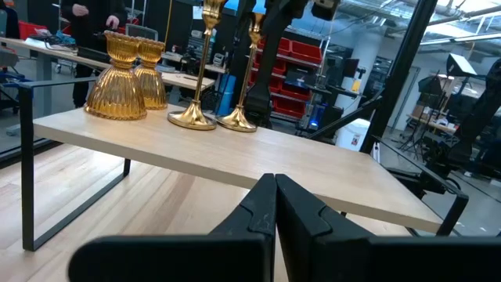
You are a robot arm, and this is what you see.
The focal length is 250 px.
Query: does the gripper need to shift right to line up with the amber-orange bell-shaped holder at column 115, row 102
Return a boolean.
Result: false
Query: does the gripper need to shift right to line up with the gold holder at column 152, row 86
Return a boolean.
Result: false
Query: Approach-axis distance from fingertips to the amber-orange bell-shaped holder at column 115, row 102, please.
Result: 19 cm more.
